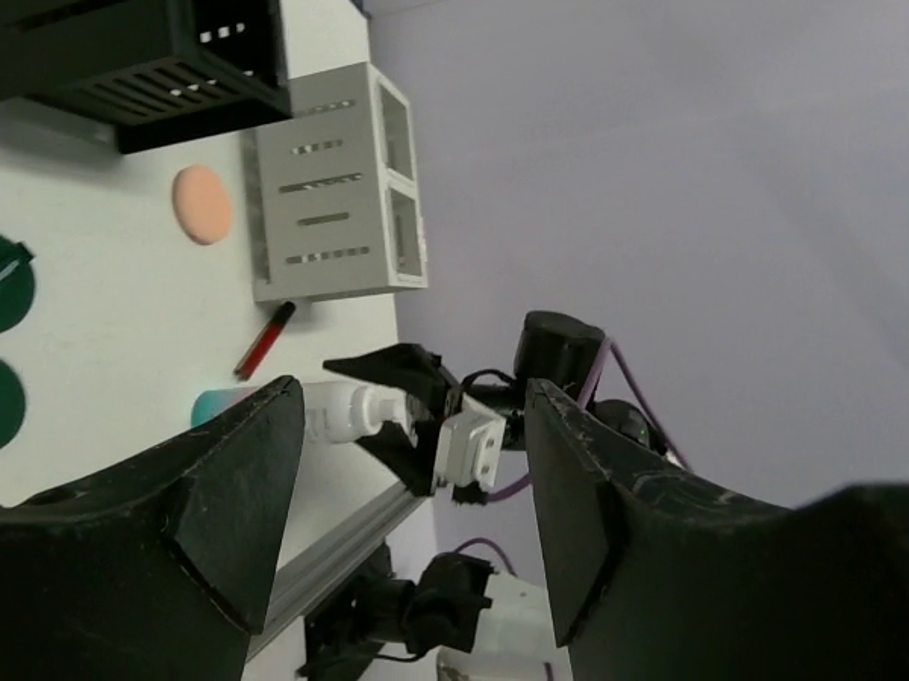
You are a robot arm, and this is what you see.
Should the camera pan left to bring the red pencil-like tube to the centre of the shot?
yes
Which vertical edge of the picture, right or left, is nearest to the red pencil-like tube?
left
